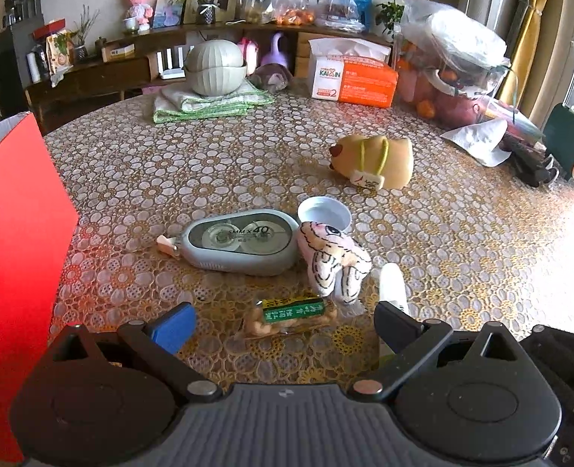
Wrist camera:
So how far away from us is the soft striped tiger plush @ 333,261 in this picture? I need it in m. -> 0.151 m
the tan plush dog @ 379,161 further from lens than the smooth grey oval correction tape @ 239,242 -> Yes
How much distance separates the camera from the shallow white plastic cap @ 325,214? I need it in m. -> 0.207 m
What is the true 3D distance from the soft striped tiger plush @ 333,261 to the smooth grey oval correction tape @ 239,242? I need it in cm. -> 6.2 cm
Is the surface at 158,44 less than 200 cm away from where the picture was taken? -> Yes
